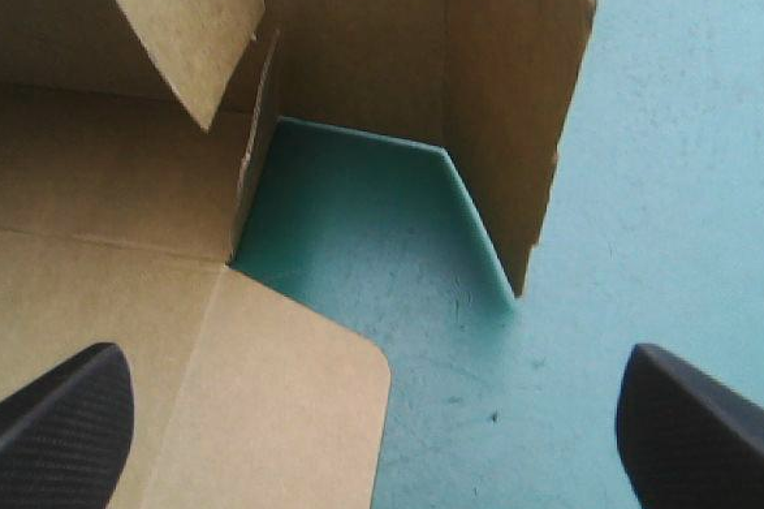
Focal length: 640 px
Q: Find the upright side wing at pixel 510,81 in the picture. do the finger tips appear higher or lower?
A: lower
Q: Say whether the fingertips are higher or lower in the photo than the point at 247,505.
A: higher
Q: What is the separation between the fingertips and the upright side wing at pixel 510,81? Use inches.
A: 5.4 inches
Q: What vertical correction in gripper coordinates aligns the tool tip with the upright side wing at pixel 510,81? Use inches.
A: up: 1.5 inches
